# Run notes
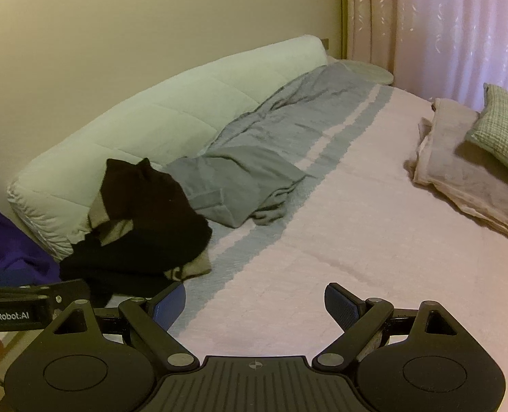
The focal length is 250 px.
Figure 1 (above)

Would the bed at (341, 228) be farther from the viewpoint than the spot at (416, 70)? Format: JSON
{"value": false}
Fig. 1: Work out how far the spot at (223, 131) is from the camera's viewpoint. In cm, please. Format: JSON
{"value_cm": 73.2}
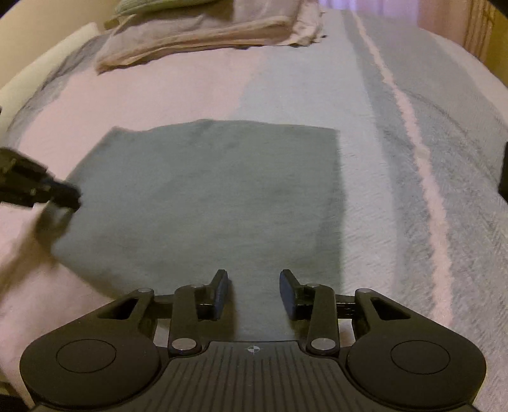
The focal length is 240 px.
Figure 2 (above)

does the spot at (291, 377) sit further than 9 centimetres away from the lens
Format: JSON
{"value": false}
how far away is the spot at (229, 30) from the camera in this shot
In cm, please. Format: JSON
{"value_cm": 46.2}
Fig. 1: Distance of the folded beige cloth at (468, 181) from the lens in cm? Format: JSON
{"value_cm": 46.5}
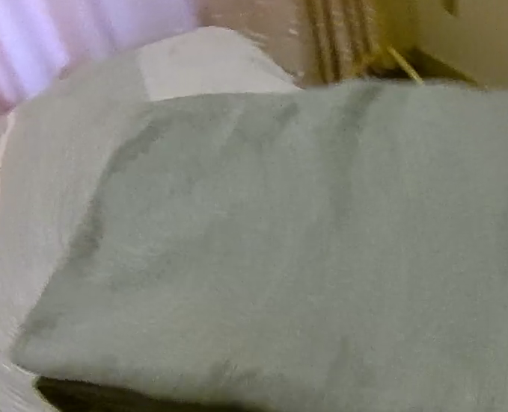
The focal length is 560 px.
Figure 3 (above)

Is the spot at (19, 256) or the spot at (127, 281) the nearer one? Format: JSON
{"value": "spot at (127, 281)"}
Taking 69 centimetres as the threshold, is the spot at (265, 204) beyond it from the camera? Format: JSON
{"value": false}
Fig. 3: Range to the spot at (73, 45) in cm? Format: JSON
{"value_cm": 163.2}
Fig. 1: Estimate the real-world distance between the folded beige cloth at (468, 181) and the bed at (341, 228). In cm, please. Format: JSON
{"value_cm": 37.5}
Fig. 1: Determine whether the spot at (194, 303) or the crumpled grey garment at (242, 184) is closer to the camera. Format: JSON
{"value": "spot at (194, 303)"}
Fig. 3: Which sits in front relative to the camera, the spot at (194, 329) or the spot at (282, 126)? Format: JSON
{"value": "spot at (194, 329)"}
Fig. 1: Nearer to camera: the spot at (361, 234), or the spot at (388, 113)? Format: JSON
{"value": "spot at (361, 234)"}
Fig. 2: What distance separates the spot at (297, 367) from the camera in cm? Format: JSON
{"value_cm": 5.0}
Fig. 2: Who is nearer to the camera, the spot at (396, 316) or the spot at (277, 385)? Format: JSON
{"value": "spot at (277, 385)"}
